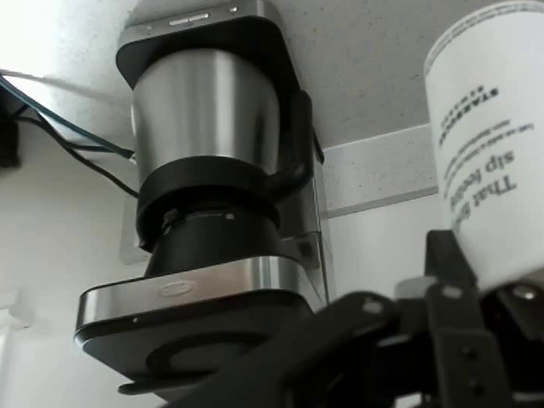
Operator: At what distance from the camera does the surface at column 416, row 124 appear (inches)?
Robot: 30
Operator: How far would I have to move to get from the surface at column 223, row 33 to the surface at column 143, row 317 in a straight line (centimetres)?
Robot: 30
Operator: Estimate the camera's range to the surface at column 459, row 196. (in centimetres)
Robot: 15
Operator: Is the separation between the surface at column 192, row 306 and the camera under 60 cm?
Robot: Yes.
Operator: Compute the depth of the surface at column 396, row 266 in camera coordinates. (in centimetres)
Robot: 68
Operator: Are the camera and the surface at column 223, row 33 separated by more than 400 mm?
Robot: Yes.
